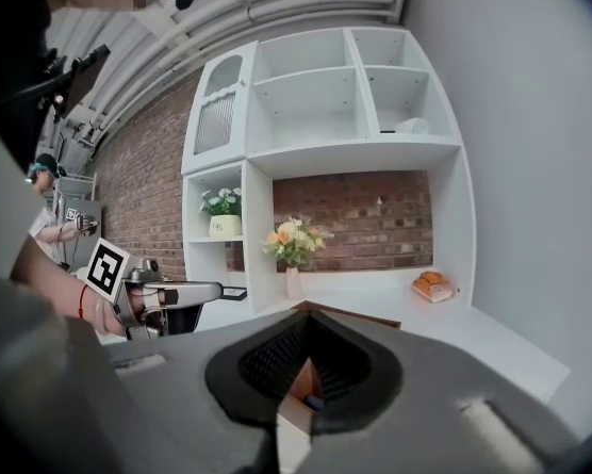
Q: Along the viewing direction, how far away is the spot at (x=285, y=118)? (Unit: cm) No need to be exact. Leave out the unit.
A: 67
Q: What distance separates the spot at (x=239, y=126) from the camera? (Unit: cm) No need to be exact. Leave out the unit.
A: 46
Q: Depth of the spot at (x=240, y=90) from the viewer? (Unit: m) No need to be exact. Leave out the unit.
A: 0.46
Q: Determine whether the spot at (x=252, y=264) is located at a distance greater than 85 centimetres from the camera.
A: Nope.
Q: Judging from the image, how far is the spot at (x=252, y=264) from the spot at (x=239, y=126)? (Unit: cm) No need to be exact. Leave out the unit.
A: 47
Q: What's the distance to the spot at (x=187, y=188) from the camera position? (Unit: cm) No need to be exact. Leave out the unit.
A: 55
